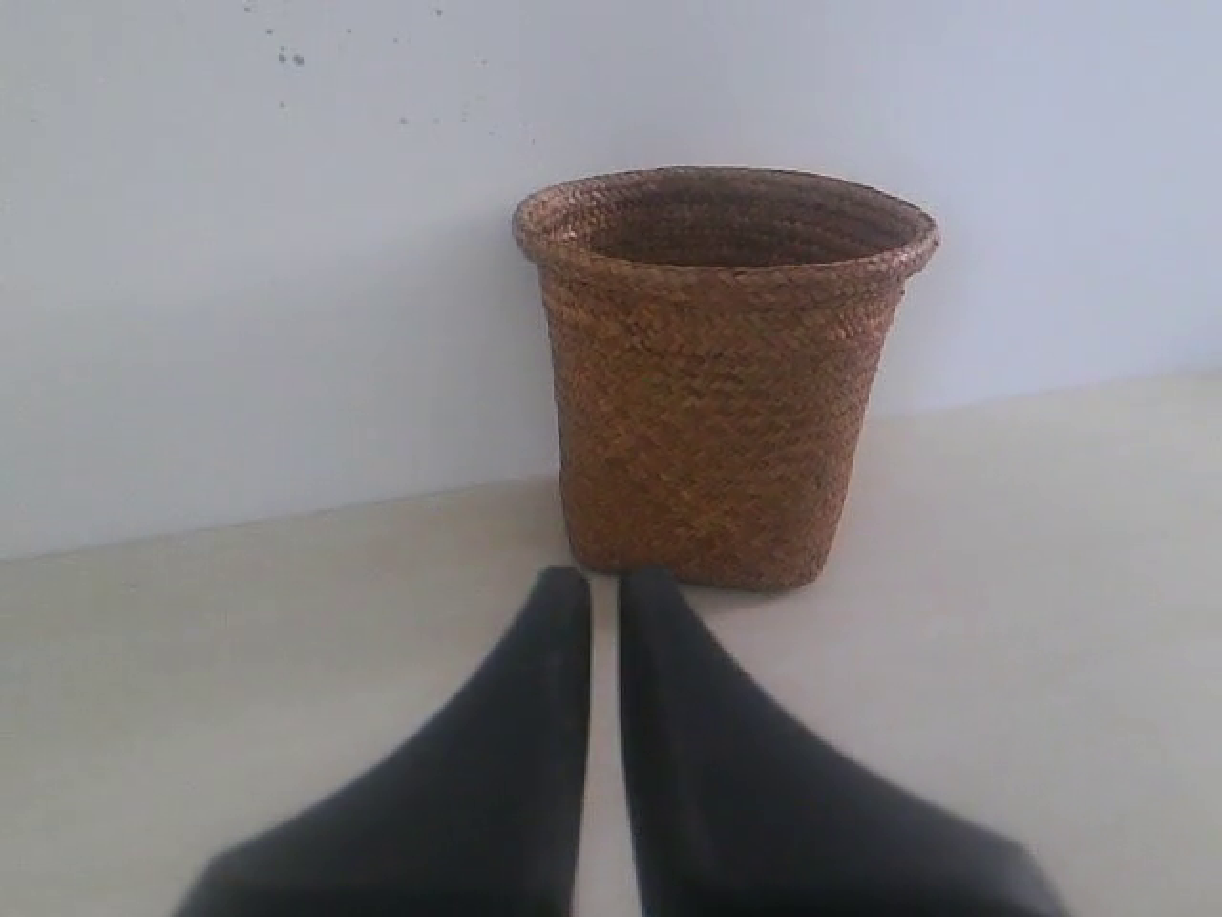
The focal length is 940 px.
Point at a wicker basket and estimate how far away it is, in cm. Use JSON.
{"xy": [722, 300], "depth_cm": 46.8}
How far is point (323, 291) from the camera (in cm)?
60.3
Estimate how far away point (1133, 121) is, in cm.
73.8
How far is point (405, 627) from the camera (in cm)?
55.6
